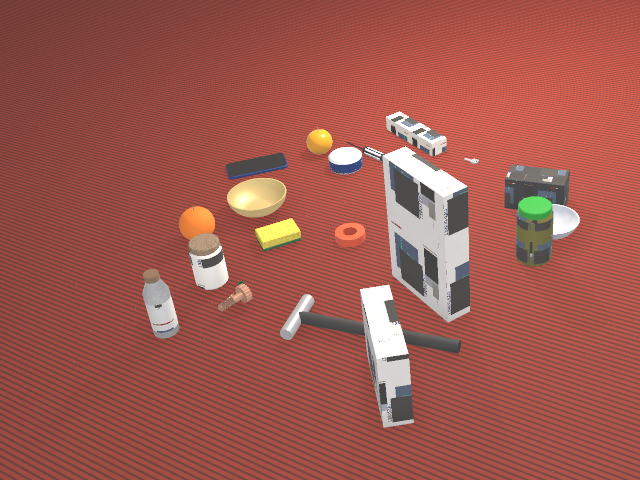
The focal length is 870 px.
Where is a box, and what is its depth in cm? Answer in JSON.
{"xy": [387, 356], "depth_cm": 138.5}
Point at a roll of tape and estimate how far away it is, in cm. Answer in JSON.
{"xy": [350, 239], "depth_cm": 190.1}
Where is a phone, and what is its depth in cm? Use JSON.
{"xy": [256, 166], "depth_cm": 222.9}
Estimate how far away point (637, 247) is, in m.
1.795
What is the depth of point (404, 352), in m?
1.388
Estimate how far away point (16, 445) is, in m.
1.538
